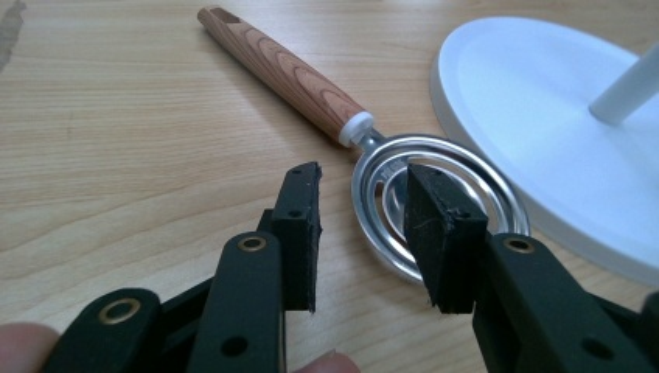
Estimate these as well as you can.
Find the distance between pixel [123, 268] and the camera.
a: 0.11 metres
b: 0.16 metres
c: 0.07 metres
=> a
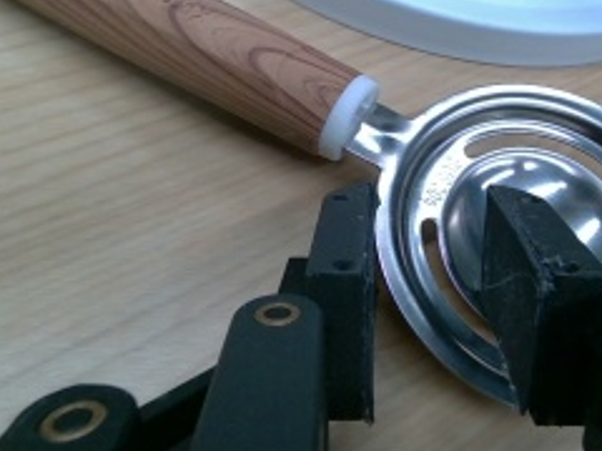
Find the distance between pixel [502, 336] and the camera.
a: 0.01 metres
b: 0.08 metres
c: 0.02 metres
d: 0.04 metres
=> b
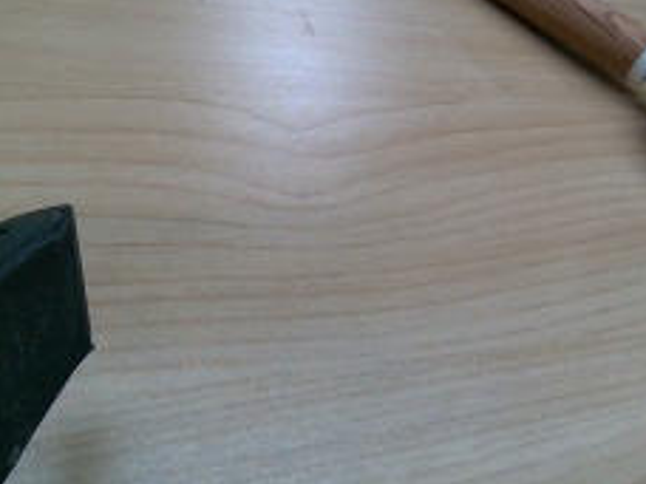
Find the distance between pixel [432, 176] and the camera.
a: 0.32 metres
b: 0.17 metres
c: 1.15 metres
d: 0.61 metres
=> b
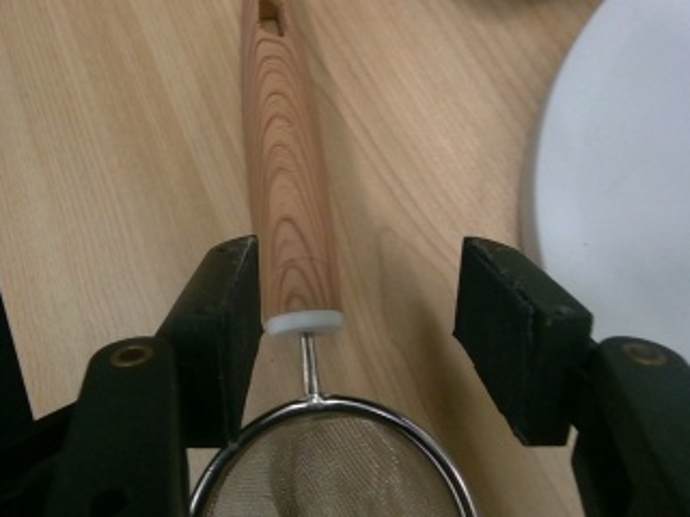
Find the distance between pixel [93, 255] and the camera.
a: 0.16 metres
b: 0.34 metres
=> a
